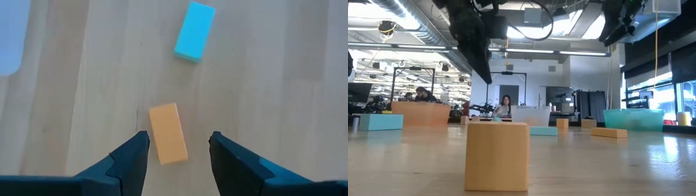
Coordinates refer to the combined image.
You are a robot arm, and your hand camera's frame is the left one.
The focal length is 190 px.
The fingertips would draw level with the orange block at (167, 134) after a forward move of 8.7 cm.
